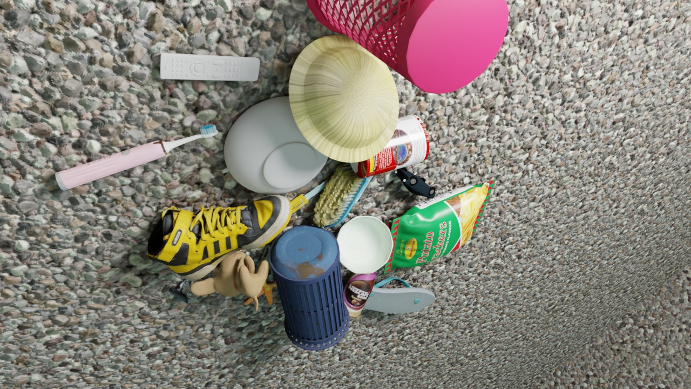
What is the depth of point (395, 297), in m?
1.189
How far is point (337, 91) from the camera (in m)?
0.684
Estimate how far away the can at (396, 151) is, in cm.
84.4
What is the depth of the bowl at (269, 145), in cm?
77.7
